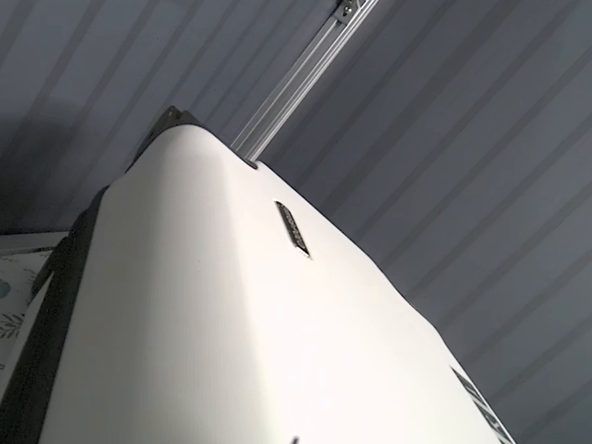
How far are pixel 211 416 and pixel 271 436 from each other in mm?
18

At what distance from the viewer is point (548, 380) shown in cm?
68.4

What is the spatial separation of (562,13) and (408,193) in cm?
28.4

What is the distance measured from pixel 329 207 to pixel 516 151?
0.863 feet

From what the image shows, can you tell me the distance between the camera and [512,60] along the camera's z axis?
2.258ft

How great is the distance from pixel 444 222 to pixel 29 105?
573 millimetres

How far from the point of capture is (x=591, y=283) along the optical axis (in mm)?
670

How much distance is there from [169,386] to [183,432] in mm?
14

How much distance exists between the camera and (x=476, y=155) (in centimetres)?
70.0

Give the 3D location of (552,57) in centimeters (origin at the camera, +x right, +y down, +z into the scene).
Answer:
(32.9, -20.2, 67.6)

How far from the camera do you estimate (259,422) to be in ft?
0.40

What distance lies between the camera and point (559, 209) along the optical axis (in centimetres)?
67.8

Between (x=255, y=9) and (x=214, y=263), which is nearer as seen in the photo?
(x=214, y=263)

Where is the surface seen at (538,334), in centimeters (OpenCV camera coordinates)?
(32.2, 14.5, 68.6)

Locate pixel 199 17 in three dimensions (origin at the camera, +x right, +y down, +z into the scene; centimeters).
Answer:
(-10.5, -20.2, 47.0)

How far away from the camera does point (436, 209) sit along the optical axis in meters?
0.71

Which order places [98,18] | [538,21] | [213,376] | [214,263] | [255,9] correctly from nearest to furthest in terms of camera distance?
[213,376], [214,263], [98,18], [255,9], [538,21]

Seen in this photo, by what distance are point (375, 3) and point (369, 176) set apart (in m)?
0.25

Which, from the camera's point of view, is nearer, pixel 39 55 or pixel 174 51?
pixel 39 55

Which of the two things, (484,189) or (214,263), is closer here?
(214,263)

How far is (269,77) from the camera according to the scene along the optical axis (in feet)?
2.29

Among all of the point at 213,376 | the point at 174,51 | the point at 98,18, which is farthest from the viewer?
the point at 174,51

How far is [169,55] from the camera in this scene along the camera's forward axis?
469 mm
